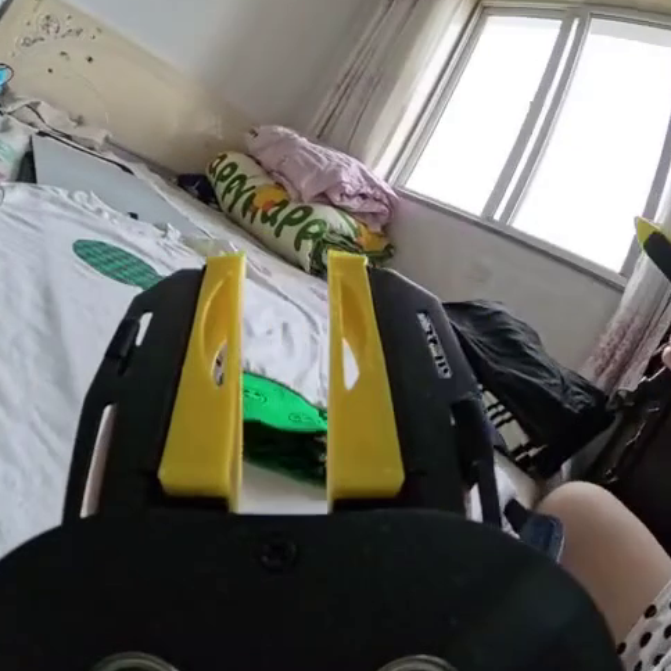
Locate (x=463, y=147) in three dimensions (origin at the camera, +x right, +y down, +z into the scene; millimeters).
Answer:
(857, -1155, 2234)

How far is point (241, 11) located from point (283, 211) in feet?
5.368

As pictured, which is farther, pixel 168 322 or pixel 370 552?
pixel 168 322

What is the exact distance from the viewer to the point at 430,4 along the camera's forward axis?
6.424 ft

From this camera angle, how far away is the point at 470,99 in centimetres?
222.5

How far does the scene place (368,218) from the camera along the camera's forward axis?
195.4 cm

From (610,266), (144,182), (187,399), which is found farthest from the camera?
(610,266)

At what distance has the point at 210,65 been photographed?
6.689ft

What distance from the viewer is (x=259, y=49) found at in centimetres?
219.0

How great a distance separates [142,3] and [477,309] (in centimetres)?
243.7

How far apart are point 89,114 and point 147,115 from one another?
37.6 cm

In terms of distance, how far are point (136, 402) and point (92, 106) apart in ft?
8.032

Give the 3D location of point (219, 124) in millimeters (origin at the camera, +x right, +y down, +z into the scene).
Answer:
(-775, -1414, 2282)

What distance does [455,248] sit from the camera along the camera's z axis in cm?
190.4

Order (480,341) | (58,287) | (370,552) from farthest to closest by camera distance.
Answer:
(480,341)
(58,287)
(370,552)

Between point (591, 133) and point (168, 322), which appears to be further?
point (591, 133)

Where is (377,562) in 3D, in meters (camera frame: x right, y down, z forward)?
(0.007, 0.033, 0.053)

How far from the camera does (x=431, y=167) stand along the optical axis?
237.5 cm

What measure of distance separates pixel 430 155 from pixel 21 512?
2.701 m

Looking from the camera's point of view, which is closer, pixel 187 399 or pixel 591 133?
pixel 187 399

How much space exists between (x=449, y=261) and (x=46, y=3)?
2.616 metres

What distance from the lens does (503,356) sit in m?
0.834

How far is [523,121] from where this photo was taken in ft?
6.431
